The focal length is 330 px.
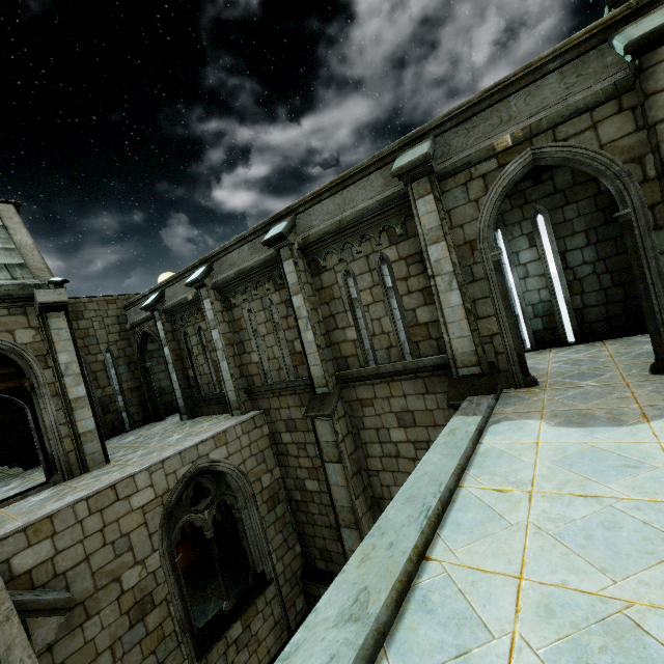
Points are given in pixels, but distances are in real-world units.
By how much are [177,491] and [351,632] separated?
7.32 m

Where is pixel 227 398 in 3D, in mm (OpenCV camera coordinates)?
(-3406, 2186, 10844)

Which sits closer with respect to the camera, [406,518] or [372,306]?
[406,518]

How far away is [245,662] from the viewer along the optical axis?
27.7 ft

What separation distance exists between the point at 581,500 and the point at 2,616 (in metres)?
7.55

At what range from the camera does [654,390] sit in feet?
14.9

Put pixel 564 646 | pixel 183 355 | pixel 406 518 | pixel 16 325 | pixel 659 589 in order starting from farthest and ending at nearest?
pixel 183 355 → pixel 16 325 → pixel 406 518 → pixel 659 589 → pixel 564 646

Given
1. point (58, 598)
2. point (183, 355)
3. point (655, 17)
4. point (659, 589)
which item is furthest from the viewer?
point (183, 355)

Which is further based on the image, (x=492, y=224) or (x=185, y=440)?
(x=185, y=440)

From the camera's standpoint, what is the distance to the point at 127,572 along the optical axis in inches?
271

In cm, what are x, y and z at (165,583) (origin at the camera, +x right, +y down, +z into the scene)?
(-371, 561, 740)

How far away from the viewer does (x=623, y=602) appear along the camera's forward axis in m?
1.92

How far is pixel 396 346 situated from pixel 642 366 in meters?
4.26

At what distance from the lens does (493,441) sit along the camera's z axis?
431cm

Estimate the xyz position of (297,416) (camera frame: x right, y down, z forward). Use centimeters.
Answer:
(-102, 248, 974)

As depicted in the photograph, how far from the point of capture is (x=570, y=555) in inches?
91.3

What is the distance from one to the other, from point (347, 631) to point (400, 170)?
6499mm

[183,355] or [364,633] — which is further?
[183,355]

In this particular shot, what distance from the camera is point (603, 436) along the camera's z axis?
3738 mm

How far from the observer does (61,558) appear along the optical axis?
6.14m

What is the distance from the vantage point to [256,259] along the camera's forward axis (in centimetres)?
934

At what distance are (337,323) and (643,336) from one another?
6.86 metres

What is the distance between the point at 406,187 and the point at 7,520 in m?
10.1
